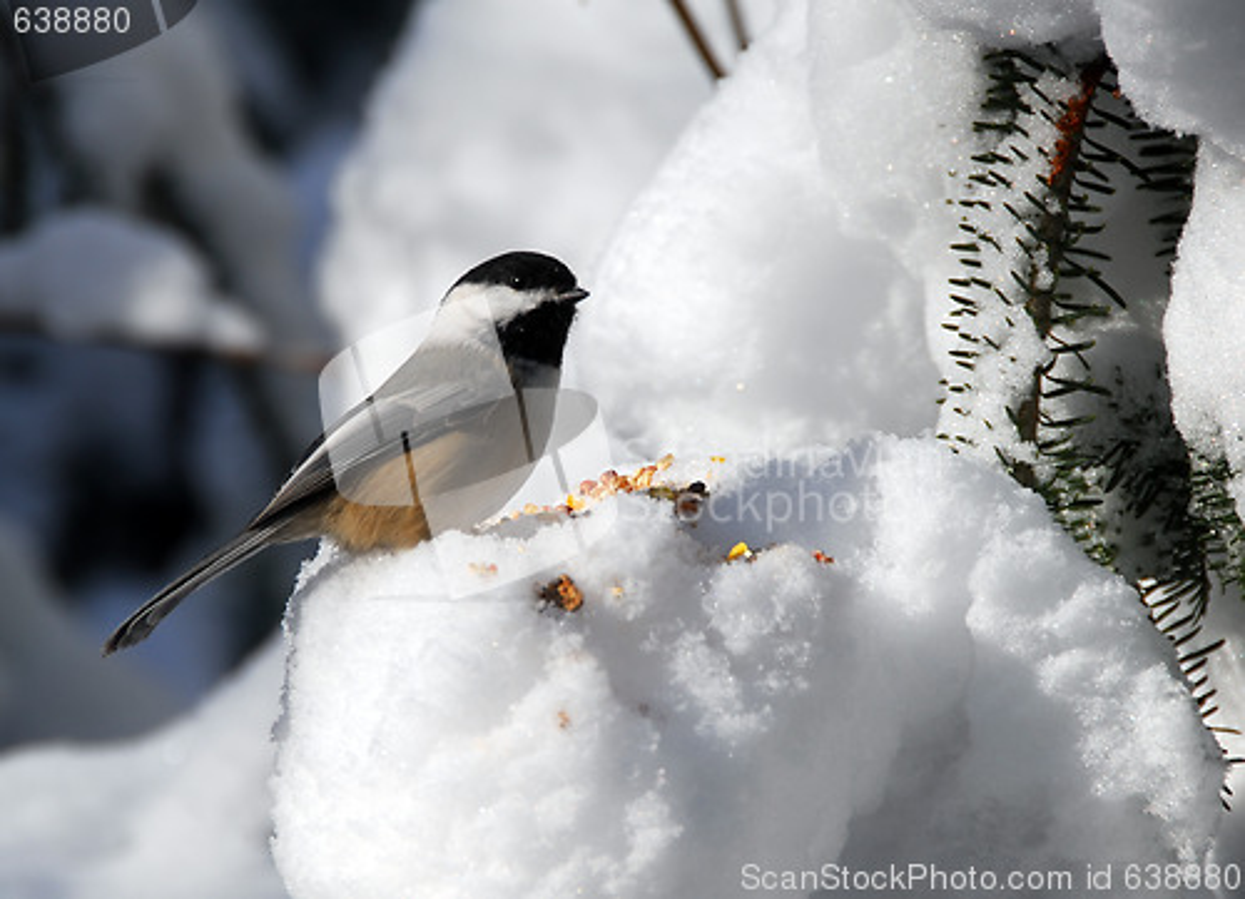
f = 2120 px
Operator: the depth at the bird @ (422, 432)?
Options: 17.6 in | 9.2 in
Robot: 17.6 in
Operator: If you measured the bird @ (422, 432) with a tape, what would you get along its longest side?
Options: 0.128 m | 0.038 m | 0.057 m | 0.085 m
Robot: 0.128 m
